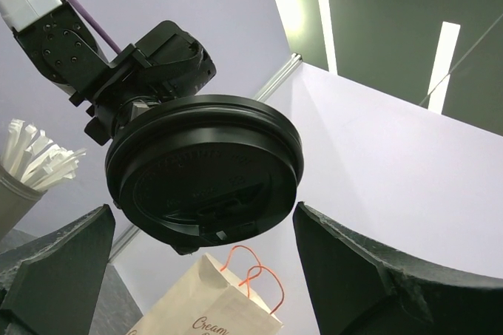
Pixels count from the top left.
1. For this photo, is the black lid at <204, 160> or the bag at <211, 316> closer to the camera?
(A) the black lid (B) the bag
A
